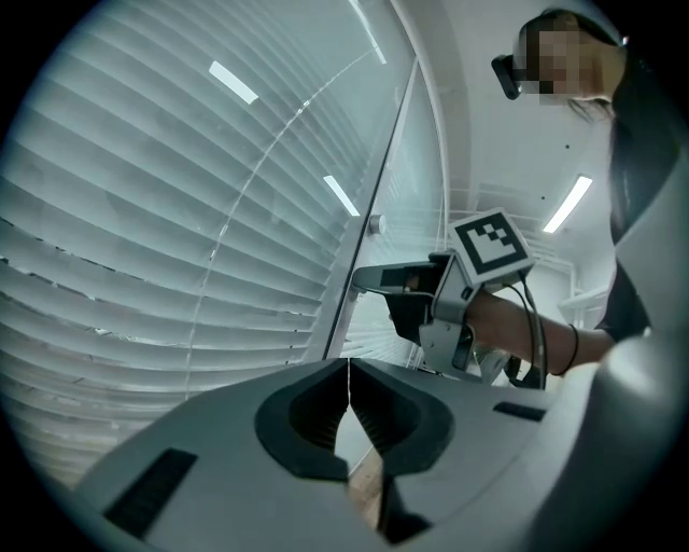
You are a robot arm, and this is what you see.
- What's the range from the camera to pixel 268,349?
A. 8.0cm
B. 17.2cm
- B.
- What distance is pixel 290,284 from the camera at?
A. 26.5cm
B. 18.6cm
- B.
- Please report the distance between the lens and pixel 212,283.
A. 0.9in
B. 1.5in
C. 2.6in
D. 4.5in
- D.
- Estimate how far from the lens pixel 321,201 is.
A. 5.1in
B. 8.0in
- B.
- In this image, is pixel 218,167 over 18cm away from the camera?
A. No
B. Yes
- A.
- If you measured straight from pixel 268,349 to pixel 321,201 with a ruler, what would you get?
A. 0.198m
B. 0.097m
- A.
